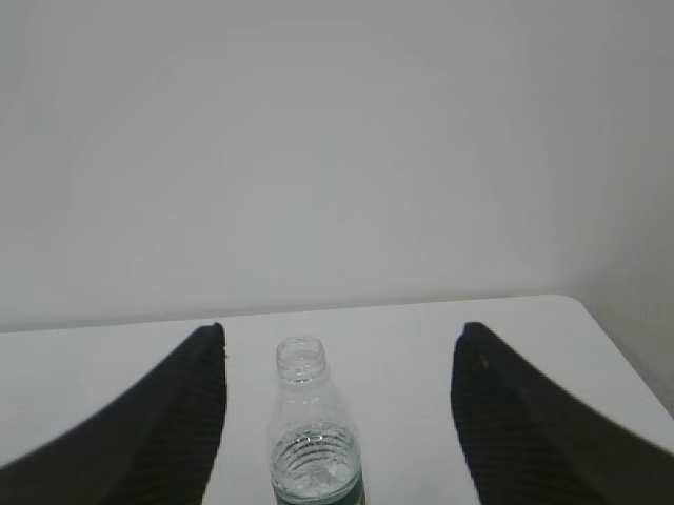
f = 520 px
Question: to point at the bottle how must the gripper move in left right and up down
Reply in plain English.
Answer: For a straight-on approach to the bottle, shift the end effector 1.1 cm to the left and 16.6 cm down.

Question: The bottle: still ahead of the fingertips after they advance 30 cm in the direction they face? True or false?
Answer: False

